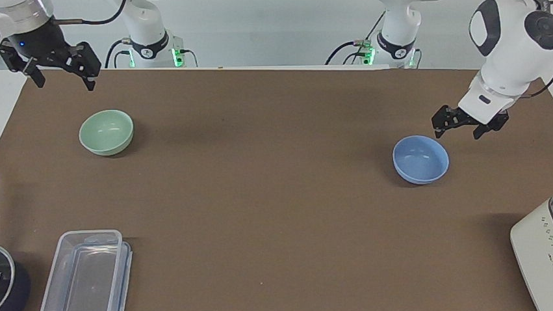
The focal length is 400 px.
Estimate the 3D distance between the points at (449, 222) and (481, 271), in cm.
12.5
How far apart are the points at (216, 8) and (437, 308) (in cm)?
146.6
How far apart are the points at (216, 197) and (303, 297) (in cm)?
31.4
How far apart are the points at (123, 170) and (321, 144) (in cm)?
52.4
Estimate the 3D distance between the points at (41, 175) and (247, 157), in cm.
52.4
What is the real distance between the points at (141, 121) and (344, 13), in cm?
113.7
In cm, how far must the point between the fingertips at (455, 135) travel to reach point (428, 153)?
12.1
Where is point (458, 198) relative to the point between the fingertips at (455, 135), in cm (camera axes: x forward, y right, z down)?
6.0, 3.4, 15.5
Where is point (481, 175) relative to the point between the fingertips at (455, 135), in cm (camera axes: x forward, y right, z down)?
10.4, 11.3, 10.2
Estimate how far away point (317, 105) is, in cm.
116.9
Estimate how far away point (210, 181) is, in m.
1.012
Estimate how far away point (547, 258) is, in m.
0.794
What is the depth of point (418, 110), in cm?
115.4
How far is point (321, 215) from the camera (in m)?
0.964
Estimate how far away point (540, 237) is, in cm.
82.0
